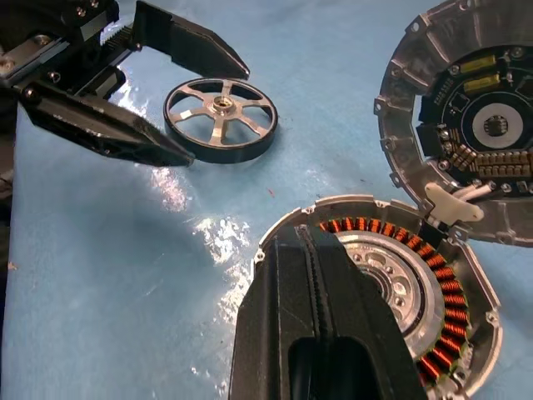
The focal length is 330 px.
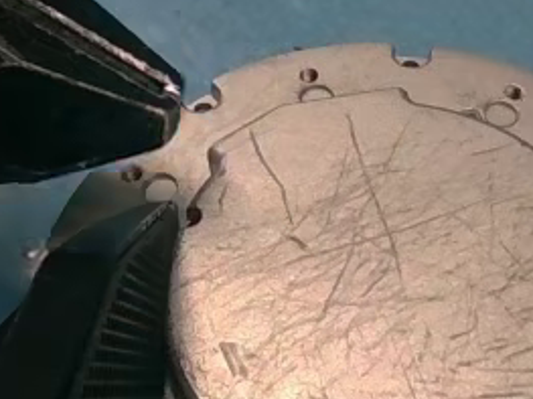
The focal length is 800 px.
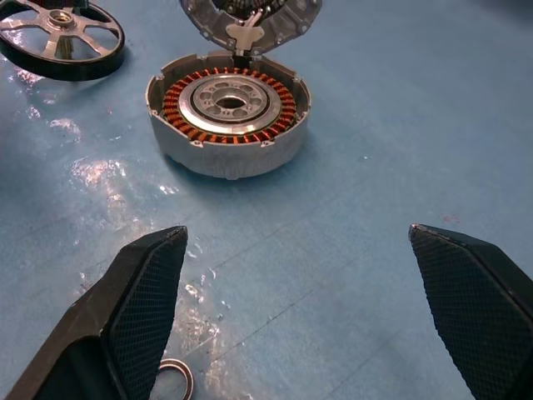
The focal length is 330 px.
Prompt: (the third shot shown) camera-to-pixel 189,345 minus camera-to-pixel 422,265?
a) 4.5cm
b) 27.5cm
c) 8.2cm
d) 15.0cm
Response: a

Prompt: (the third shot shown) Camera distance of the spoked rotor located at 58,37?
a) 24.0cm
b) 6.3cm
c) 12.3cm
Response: a

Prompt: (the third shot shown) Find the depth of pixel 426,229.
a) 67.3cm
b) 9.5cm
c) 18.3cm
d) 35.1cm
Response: b

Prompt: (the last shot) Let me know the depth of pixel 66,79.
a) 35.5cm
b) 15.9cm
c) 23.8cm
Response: c

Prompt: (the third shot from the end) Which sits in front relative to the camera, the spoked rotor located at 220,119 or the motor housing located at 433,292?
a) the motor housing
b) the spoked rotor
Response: a

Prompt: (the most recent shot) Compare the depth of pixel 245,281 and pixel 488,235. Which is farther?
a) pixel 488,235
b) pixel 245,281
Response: a

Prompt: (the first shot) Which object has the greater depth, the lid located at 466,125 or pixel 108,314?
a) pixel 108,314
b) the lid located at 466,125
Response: a

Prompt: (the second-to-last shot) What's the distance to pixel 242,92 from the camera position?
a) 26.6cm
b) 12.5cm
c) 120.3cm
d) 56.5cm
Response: b

